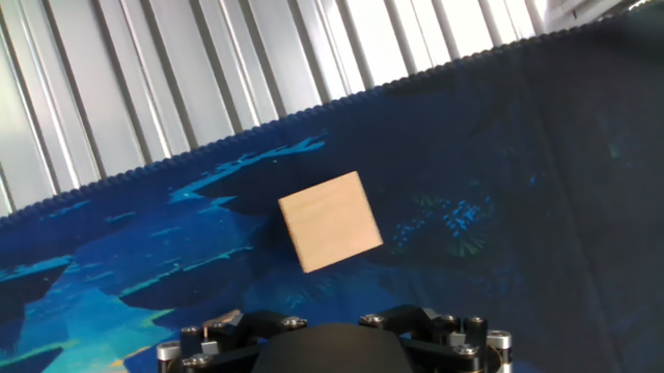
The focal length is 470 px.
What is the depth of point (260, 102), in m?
0.41
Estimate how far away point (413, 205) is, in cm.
41.1
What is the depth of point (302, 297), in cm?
40.5
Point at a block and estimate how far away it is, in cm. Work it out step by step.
Pixel: (330, 222)
Opposite edges: (290, 236), (369, 208)
Size in the image = √((369 - 290)² + (236 - 208)²) = 84 px
Actual size ≈ 6.3 cm
Distance = focal length · actual size / size in the image = 470 · 6.3 / 84 = 35.2 cm
